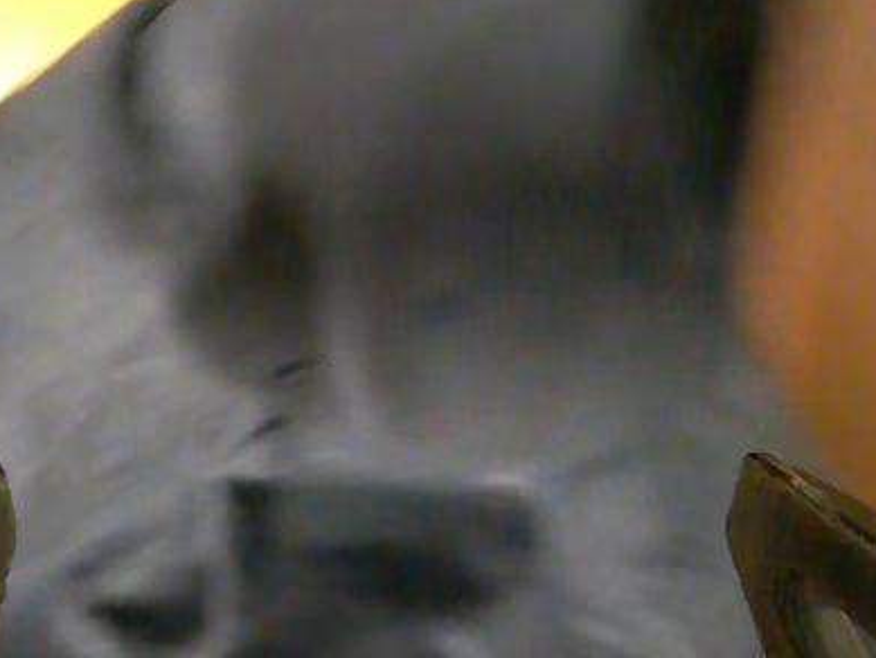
1. Looking at the image, does the dark cloth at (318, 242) sit to the right of the end effector?
Nope
2. Please estimate how far the dark cloth lies ahead of the gripper tips along its pointing axis.
Along where the gripper points, the separation between its tips and the dark cloth is 0.106 m.
